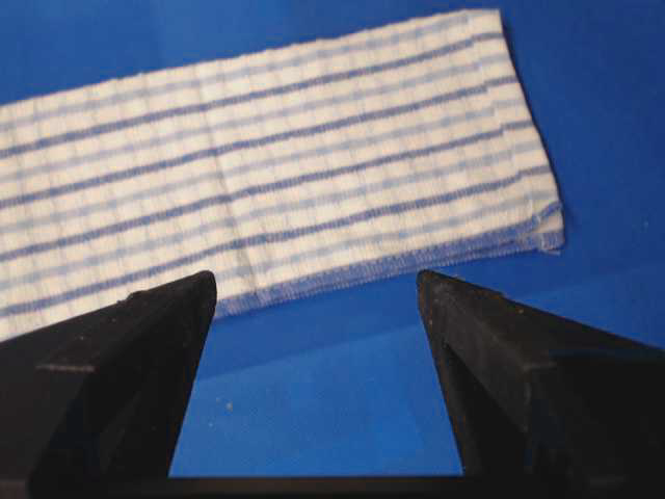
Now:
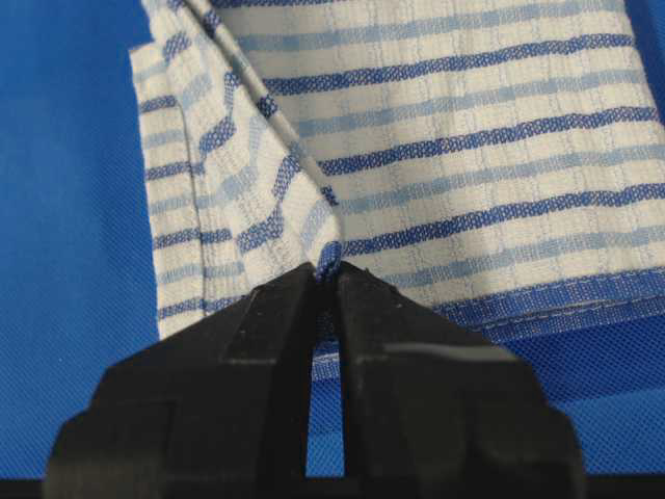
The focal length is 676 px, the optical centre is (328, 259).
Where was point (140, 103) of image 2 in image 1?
out of view
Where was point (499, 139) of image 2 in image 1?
[92, 236]
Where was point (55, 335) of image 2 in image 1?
out of view
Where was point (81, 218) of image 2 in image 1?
out of view
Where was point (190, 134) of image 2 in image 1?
out of view
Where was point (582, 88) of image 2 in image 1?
[151, 198]
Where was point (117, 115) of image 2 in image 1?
out of view
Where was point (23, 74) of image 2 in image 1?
out of view
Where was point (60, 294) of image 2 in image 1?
out of view
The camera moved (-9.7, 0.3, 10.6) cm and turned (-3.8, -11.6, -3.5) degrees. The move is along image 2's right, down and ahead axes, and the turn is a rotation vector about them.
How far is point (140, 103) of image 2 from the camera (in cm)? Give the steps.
Same point in image 1: out of view, so can't triangulate
Estimated depth ≈ 23.6 cm
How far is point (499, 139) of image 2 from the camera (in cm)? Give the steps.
Same point in image 1: (92, 236)
Lens distortion: small
With the camera's turn undone = (92, 236) rotated by (3.8, 11.6, 3.5) degrees = (240, 183)
Shift in x = 240 − 499 = -259 px
Pixels from centre = 240 − 328 = -88 px
Depth = (focal length × move right − pixels from centre × move ahead) ÷ shift = (676 × (-9.7) − (-88) × 10.6) ÷ (-259) = (-6557.2 − (-932.8)) ÷ (-259) = -5624.4 ÷ (-259) = 21.7 cm
